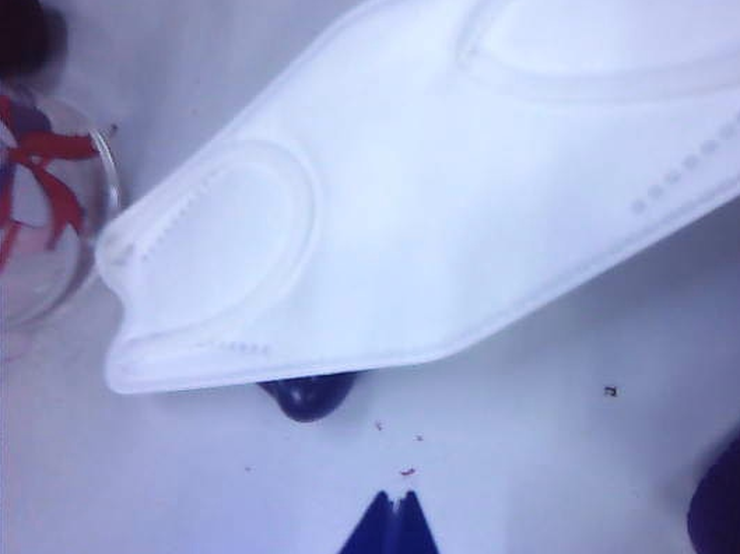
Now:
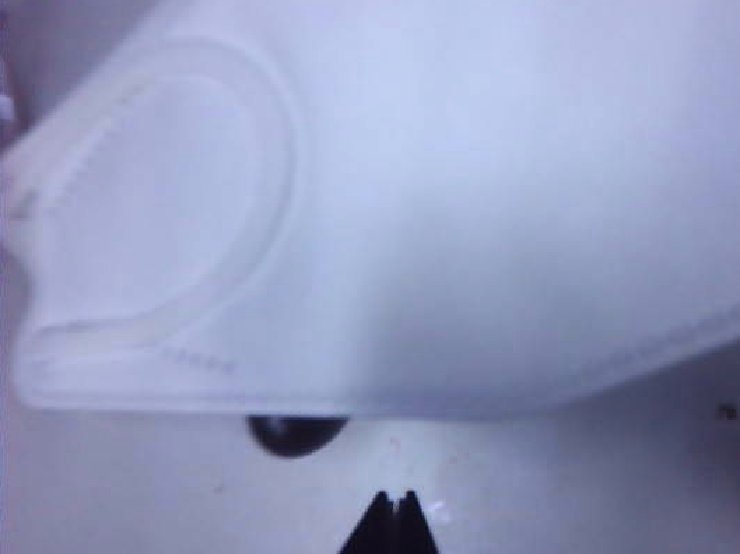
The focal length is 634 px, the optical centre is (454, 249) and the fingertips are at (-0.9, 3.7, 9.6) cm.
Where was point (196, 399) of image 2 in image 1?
[243, 373]
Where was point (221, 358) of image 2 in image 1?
[262, 343]
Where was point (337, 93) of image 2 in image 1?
[345, 170]
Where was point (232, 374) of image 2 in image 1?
[270, 352]
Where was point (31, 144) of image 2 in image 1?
[133, 213]
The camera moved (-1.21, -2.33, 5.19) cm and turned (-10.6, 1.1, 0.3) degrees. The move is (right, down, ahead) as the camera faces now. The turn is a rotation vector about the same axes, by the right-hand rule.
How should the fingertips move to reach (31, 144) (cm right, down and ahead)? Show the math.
In image 1: (133, 213)
Lens distortion: small
Without the rotation = (133, 213) rotated by (10.6, -1.1, -0.3) degrees = (108, 93)
Parallax in x = 108 - 31 = 77 px
Pixels from centre = 108 - 454 = -346 px
Depth = (focal length * move right - pixels from centre * move ahead) / parallax = (634 * (-1.21) - (-346) * 5.19) / 77 = (-767.14 - (-1795.74)) / 77 = 1028.6 / 77 = 13.4 cm
Right of the camera = (x - centre x) * depth / focal length = (31 - 454) * 13.4 / 634 = -8.9 cm
Down from the camera = (y - centre y) * depth / focal length = (144 - 249) * 13.4 / 634 = -2.2 cm
From the fingertips = (right, down, depth) - fingertips = (-8.9, -2.2, 13.4) - (-0.9, 3.7, 9.6) = (-8.0, -5.9, 3.8) cm
Is that point where the fingertips would close? no
